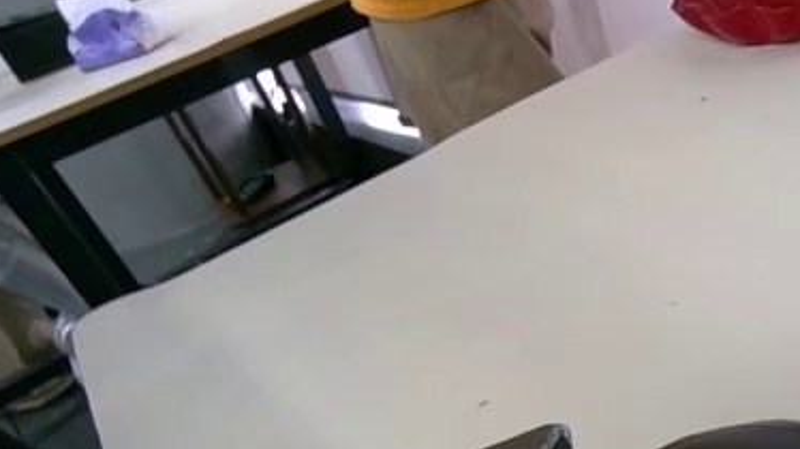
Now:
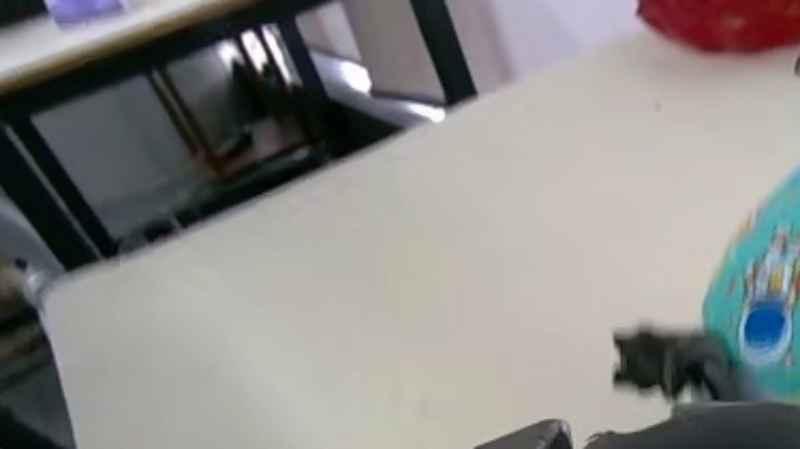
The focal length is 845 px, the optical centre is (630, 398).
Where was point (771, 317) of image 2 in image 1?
moved
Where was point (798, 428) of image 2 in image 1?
on the gripper
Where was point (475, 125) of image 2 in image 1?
[509, 130]
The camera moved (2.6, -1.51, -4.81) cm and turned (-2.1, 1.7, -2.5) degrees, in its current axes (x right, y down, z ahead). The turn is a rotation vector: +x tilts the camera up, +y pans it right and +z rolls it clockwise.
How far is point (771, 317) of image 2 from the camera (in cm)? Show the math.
Same point in image 1: it moved, so can't triangulate
Depth ~ 25.2 cm
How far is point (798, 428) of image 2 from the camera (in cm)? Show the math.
Same point in image 1: it moves with the camera, so can't triangulate
Depth ~ 8.6 cm
